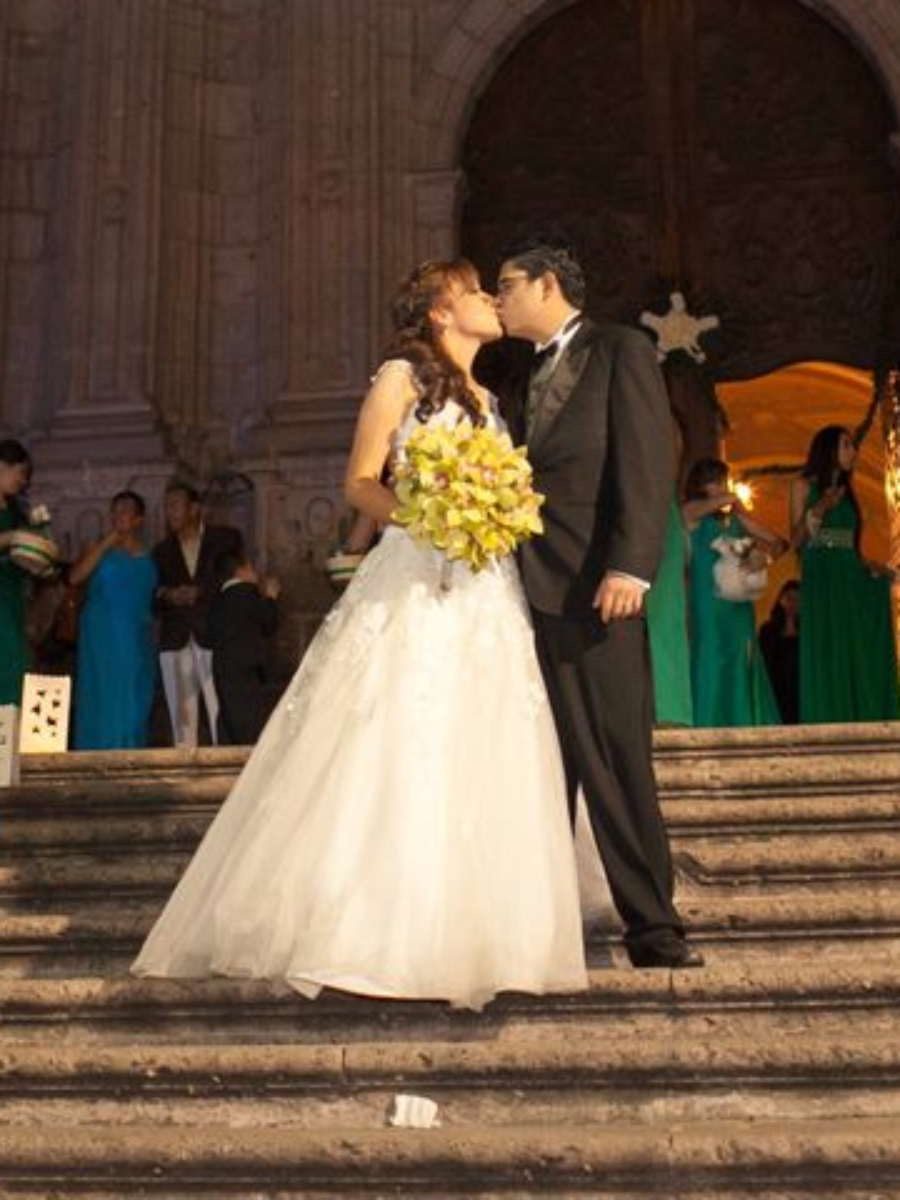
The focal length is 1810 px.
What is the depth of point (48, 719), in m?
8.148
